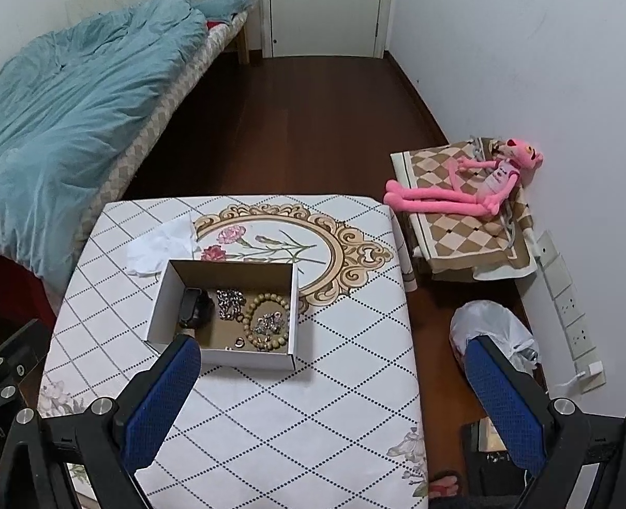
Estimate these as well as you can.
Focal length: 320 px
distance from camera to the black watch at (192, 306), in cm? Roughly 37.2cm from the viewpoint.
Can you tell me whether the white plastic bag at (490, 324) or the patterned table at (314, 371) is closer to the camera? The patterned table is in front.
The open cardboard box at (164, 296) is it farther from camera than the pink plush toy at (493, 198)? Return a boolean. false
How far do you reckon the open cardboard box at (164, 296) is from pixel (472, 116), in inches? approx 46.2in
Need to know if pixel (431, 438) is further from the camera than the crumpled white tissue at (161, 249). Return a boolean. true
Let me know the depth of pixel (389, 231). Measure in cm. The camera is 50.9cm from pixel (389, 231).
